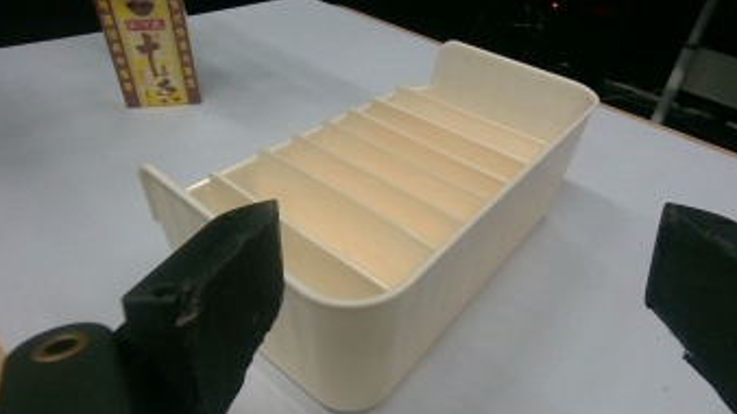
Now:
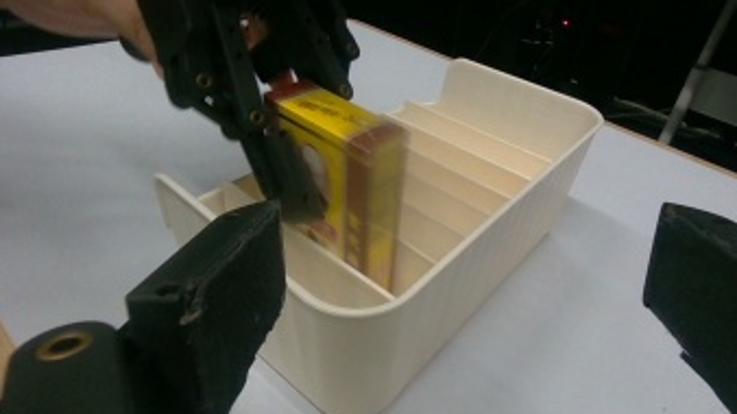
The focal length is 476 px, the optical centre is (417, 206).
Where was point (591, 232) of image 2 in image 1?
[589, 214]
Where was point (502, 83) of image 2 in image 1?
[495, 65]
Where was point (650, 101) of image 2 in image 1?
[642, 83]
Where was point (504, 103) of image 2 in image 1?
[498, 85]
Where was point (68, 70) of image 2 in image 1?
[48, 62]
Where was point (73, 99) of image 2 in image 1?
[54, 92]
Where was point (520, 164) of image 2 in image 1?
[515, 147]
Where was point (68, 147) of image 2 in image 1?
[51, 141]
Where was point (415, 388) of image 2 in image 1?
[415, 378]
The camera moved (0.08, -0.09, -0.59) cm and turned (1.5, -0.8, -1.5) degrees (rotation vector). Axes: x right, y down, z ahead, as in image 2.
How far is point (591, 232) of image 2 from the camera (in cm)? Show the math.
In image 1: (589, 214)
Lens distortion: small
Corrected for the turn = (589, 214) rotated by (-1.5, 0.8, 1.5) degrees = (596, 231)
Parallax in x = 596 − 591 = 5 px, too small to triangulate
Depth ≈ 35.7 cm
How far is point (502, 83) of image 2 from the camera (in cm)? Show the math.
In image 1: (495, 65)
Lens distortion: small
Corrected for the turn = (495, 65) rotated by (-1.5, 0.8, 1.5) degrees = (505, 80)
Parallax in x = 505 − 502 = 3 px, too small to triangulate
Depth ≈ 33.8 cm
